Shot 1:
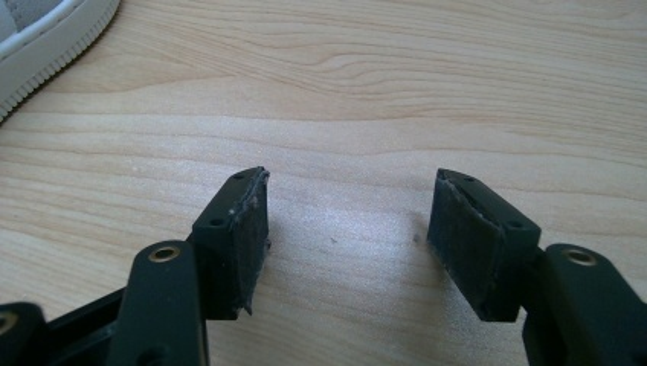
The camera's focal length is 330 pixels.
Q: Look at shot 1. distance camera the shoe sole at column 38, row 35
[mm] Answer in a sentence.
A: The range from the camera to the shoe sole at column 38, row 35 is 128 millimeters.
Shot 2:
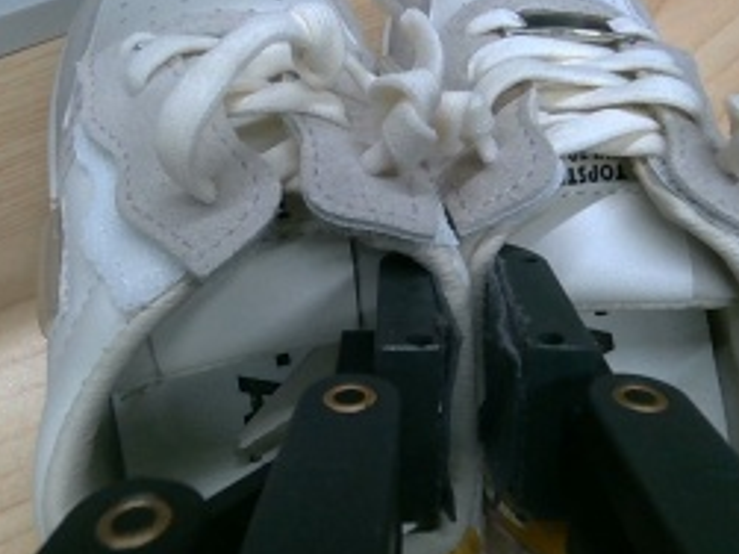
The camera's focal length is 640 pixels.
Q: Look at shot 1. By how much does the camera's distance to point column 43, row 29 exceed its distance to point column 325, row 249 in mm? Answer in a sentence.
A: The offset in depth of point column 43, row 29 relative to point column 325, row 249 is 23 millimeters.
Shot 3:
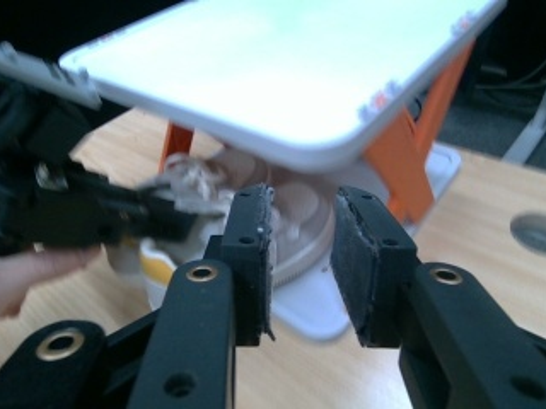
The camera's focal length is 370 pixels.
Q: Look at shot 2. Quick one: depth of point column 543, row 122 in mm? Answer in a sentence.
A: Looking through the camera, point column 543, row 122 is about 100 millimeters away.
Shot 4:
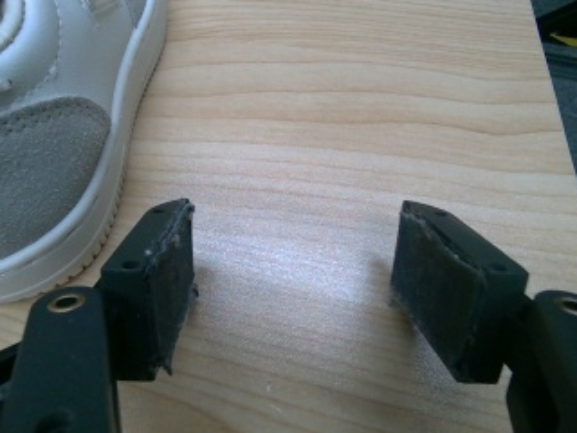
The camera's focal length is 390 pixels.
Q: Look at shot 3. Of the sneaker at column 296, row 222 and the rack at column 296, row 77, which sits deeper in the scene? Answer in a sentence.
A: Of the sneaker at column 296, row 222 and the rack at column 296, row 77, the one with the larger depth is the sneaker.
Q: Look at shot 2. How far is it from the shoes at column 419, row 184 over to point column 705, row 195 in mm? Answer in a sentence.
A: A straight line from the shoes at column 419, row 184 to point column 705, row 195 would be 44 millimeters long.
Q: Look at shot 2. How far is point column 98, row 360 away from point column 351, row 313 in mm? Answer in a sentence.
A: Measured in 3D, the distance from point column 98, row 360 to point column 351, row 313 is 34 millimeters.
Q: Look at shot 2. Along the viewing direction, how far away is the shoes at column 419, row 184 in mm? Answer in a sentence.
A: The range from the camera to the shoes at column 419, row 184 is 91 millimeters.
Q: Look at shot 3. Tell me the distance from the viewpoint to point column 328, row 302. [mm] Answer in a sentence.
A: Seen from the camera, point column 328, row 302 lies at a depth of 279 millimeters.
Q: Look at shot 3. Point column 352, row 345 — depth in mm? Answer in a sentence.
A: From the lens, point column 352, row 345 is about 263 millimeters away.
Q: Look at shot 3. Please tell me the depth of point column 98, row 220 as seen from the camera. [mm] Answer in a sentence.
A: The depth at point column 98, row 220 is 196 millimeters.
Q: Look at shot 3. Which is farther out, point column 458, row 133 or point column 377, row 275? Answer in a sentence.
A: When point column 458, row 133 and point column 377, row 275 are compared by camera distance, the farther is point column 458, row 133.
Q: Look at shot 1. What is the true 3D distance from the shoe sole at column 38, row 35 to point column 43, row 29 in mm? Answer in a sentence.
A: The direct distance between the shoe sole at column 38, row 35 and point column 43, row 29 works out to 3 millimeters.
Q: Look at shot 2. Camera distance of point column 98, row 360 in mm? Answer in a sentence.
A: From the lens, point column 98, row 360 is about 84 millimeters away.
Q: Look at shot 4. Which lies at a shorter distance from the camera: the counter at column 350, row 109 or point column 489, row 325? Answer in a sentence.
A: Of the counter at column 350, row 109 and point column 489, row 325, the camera is closer to point column 489, row 325.
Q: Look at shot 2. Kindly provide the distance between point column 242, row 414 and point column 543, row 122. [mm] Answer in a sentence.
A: From point column 242, row 414 to point column 543, row 122 it is 65 millimeters.
